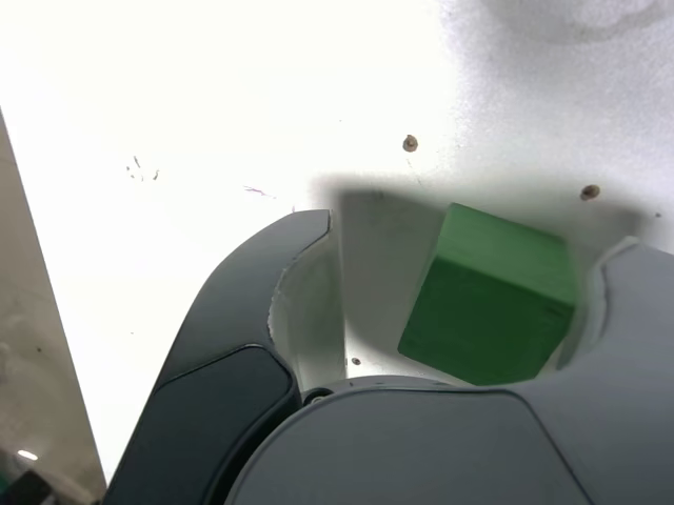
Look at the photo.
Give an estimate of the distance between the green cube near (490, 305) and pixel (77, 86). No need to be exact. 0.19 m.
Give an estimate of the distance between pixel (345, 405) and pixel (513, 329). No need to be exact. 0.07 m.
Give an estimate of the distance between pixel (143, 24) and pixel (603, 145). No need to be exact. 0.16 m.
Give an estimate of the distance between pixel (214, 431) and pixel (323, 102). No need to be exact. 0.12 m.
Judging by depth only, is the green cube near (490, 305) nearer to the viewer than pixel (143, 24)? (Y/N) Y.
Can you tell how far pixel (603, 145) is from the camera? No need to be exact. 0.12 m.
